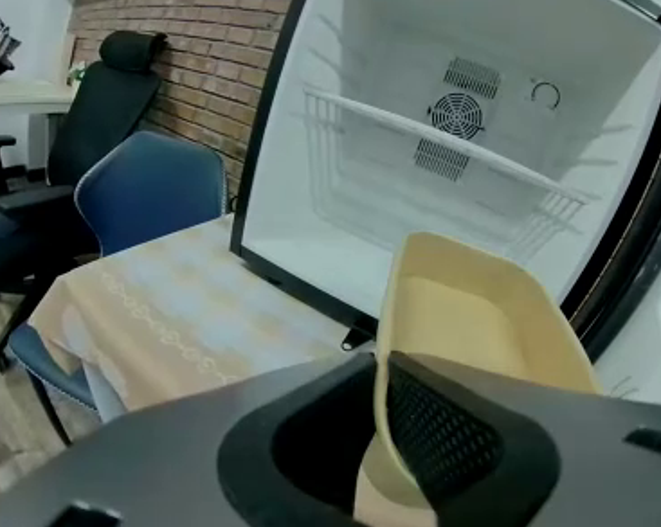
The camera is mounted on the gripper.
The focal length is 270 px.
distance from camera to the container at (481, 317): 7.0 inches.
distance from camera to the spot at pixel (352, 324): 14.4 inches.
distance from camera to the spot at pixel (494, 121): 13.9 inches.
distance from camera to the spot at pixel (294, 306): 15.1 inches.
distance from camera to the spot at pixel (517, 232): 15.8 inches.
distance from camera to the spot at pixel (445, 6): 9.7 inches.
the spot at pixel (278, 186) depth value: 14.8 inches.
the spot at pixel (301, 267) depth: 15.1 inches.
